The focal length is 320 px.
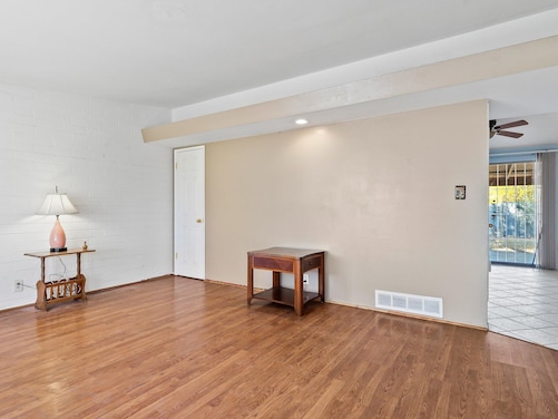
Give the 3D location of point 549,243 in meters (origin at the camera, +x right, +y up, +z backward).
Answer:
(5.50, -0.69, -6.60)

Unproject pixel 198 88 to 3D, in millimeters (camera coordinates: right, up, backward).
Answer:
(-1065, 1599, -4279)

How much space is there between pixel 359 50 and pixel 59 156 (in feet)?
13.0

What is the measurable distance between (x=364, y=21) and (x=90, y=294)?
15.5ft

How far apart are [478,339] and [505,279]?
11.8 ft

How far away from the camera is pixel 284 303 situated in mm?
3785

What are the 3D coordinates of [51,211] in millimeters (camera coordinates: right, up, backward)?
(-2763, -22, -3878)

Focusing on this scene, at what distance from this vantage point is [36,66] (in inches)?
133

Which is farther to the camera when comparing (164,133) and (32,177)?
(164,133)

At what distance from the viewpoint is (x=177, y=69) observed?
3611 mm

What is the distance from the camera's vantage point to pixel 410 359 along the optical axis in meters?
2.61

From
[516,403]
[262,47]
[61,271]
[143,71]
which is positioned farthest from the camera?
[61,271]

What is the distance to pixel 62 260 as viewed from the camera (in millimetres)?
4339

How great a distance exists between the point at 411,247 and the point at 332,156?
148cm

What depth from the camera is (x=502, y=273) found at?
20.8ft

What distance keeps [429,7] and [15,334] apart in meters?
4.68

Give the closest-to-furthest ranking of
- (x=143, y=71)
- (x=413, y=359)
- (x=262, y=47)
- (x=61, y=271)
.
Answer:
1. (x=413, y=359)
2. (x=262, y=47)
3. (x=143, y=71)
4. (x=61, y=271)

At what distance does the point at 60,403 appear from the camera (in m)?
2.00

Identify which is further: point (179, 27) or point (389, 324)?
point (389, 324)

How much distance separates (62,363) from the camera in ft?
8.26

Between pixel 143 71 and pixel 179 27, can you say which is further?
pixel 143 71

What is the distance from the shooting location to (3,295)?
3.82 metres

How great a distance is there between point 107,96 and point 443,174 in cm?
447
